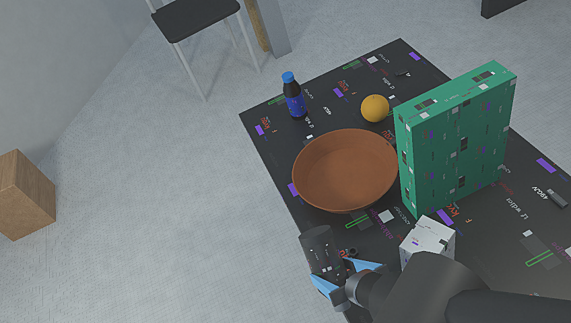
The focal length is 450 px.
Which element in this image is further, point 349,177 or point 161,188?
point 161,188

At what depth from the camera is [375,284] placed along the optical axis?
21.92 inches

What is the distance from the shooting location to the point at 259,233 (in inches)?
78.00

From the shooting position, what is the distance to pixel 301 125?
119.6 centimetres

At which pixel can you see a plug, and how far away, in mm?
(557, 198), 865 mm

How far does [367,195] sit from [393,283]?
466 millimetres

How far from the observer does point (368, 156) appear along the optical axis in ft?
3.49

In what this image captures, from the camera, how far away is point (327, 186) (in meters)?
1.03

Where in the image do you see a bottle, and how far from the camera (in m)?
(293, 97), 1.150 m

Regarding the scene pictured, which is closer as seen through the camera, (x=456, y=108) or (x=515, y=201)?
(x=456, y=108)

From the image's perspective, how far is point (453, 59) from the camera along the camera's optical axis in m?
2.40

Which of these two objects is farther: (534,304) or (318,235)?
(318,235)

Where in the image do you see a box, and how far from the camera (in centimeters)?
[454,138], 78.6 centimeters

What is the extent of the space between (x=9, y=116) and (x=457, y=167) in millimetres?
2540

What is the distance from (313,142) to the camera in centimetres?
108.5

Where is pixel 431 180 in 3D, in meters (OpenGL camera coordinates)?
(0.277, -0.036, -0.847)

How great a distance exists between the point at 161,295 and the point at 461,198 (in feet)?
4.61

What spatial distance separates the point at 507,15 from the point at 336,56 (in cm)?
98.1

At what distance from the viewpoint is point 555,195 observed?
87.1 centimetres

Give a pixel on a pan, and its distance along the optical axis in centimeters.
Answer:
(345, 170), 105.3 centimeters

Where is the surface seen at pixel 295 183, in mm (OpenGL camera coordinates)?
(22, -50, -1015)
